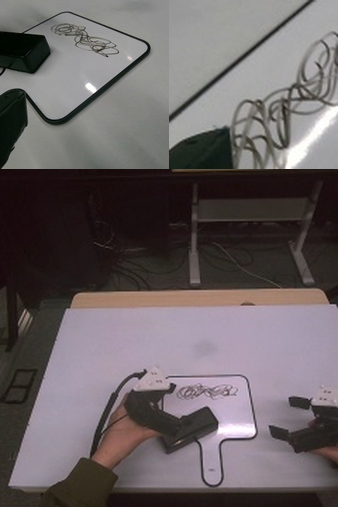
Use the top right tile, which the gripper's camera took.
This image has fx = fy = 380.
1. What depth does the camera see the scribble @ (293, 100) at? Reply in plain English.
Depth: 20.2 cm.
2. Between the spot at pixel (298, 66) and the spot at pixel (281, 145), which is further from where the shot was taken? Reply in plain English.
The spot at pixel (298, 66) is further away.
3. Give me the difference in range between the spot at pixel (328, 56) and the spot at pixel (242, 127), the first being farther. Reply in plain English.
Roughly 2.9 cm farther from the camera.
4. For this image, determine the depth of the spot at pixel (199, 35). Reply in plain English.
24.9 cm.
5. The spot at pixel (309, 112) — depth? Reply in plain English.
Approximately 19.6 cm.
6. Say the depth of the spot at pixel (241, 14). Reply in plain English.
The spot at pixel (241, 14) sits about 26.1 cm away.
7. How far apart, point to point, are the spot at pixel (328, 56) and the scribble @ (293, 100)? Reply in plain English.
I'd say 3.9 cm.
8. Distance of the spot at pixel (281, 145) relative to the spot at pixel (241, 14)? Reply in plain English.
About 10.8 cm, straight-line.
